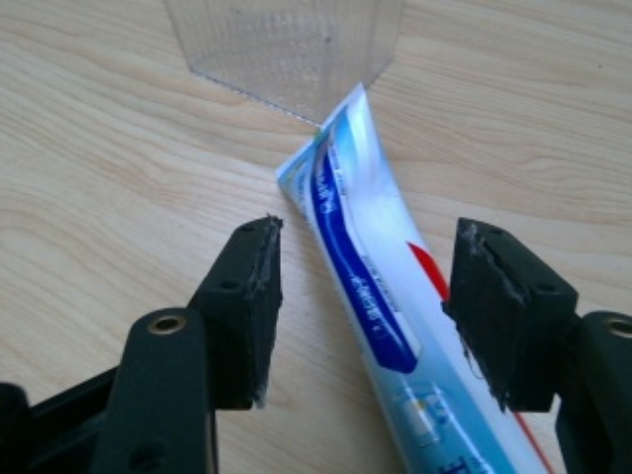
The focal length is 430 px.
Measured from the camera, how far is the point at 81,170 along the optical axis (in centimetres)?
21.4

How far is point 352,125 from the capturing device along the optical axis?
167 millimetres

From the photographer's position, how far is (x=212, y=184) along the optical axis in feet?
0.678

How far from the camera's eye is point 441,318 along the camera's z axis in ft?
0.366

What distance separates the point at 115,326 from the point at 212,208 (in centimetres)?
6.4

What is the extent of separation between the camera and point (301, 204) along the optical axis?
0.179 meters

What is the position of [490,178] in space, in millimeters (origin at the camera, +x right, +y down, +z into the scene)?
(85, -28, 205)

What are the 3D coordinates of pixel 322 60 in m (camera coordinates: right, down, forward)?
(0.003, -0.079, 0.192)

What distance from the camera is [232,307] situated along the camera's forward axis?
7.3 cm

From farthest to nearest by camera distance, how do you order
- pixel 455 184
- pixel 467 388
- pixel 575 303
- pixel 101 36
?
pixel 101 36 → pixel 455 184 → pixel 467 388 → pixel 575 303

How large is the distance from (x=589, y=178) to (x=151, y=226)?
20.8 cm

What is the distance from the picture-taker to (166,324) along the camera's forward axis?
70 mm

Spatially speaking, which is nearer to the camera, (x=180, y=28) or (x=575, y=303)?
(x=575, y=303)

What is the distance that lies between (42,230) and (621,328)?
0.703 ft

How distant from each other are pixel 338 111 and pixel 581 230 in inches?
4.75

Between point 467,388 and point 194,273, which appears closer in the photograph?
point 467,388

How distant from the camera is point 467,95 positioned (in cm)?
23.8

